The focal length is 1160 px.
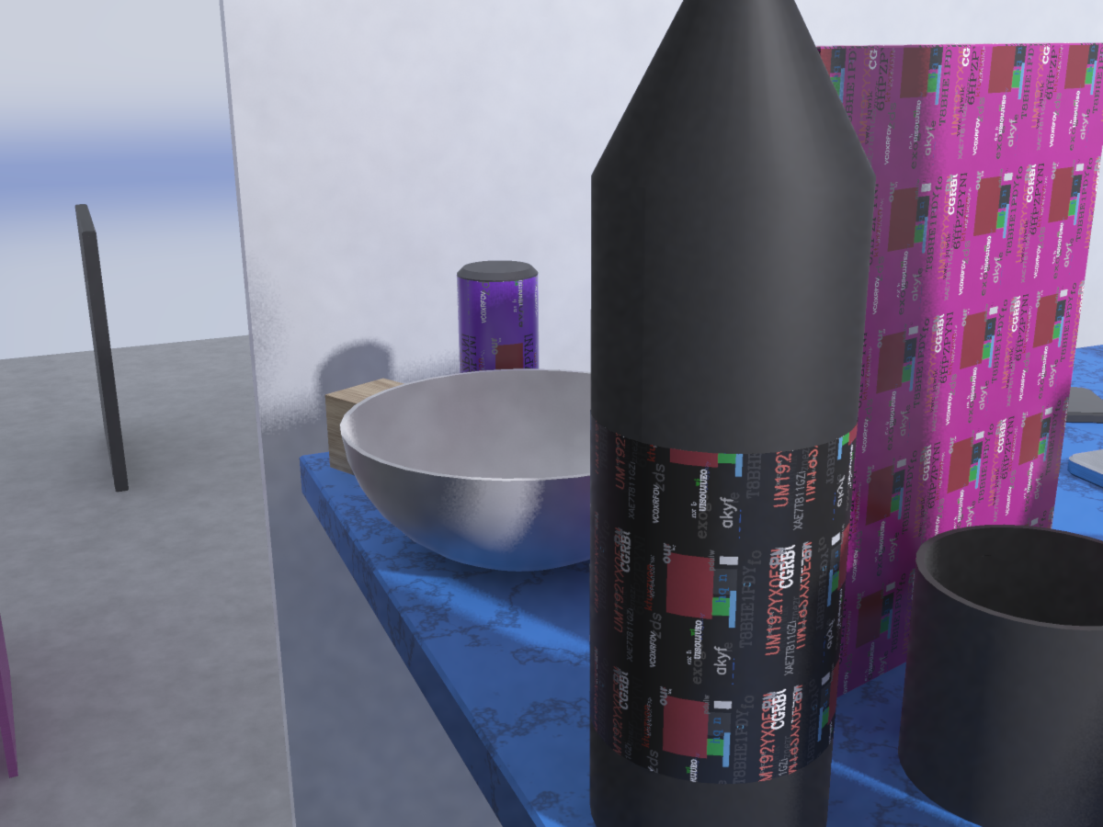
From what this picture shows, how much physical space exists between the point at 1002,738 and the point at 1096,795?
0.039m

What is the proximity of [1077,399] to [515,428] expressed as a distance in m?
0.454

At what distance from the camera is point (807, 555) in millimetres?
364

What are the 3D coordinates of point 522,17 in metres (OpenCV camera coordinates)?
(-0.022, -0.303, 0.890)

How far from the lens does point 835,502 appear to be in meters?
0.367

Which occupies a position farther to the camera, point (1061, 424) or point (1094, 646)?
point (1061, 424)

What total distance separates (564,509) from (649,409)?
0.716ft

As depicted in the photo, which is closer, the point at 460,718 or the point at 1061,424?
the point at 460,718

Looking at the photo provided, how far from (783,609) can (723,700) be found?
1.41 inches

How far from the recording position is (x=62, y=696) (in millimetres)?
2172

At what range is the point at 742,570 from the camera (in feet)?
1.177

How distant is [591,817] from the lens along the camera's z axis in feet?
1.408

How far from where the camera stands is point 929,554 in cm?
45.6

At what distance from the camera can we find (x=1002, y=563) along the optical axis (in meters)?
0.476

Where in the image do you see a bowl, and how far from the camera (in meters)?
(481,444), 0.733 meters

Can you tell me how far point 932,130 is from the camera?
0.451 m

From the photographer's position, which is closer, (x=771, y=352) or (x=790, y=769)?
(x=771, y=352)

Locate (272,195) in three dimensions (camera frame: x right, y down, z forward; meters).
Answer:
(-0.205, -0.160, 0.854)
